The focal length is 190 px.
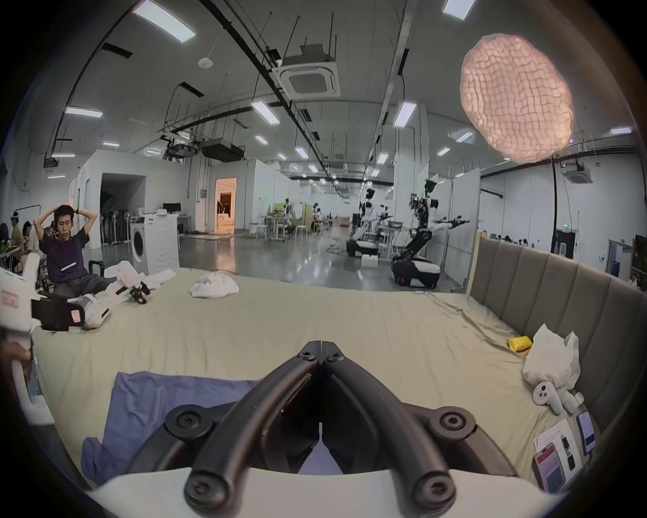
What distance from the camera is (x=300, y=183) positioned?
698.5 cm

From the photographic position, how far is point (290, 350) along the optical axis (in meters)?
0.486

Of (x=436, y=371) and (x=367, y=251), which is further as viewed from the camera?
(x=367, y=251)

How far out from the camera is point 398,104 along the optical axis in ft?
14.315

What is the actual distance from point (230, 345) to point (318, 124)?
304.15 inches

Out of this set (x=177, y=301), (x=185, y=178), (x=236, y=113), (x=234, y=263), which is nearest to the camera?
(x=177, y=301)

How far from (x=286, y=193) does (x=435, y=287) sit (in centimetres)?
654.3

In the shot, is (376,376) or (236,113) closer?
(376,376)

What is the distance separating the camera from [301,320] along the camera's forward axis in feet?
2.143

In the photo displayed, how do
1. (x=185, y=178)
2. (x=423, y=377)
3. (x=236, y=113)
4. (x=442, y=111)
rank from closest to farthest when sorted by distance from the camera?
(x=423, y=377), (x=236, y=113), (x=442, y=111), (x=185, y=178)

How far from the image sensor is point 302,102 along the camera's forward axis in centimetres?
501.1

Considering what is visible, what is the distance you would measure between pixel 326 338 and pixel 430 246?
3.989m

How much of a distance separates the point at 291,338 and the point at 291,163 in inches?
310.80

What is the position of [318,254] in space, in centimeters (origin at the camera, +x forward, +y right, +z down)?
(427.9, -10.7, -11.1)

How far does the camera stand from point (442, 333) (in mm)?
573

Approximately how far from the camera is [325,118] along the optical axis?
5.749 m

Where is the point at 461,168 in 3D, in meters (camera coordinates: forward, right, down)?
(5.711, 5.423, -3.600)

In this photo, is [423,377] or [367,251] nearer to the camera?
[423,377]

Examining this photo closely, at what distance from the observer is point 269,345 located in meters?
0.498

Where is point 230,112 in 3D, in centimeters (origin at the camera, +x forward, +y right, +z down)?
(371.2, -247.3, -391.5)

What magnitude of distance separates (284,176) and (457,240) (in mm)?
6779

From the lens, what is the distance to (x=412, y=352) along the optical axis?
0.488 m

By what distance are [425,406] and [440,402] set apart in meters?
0.041
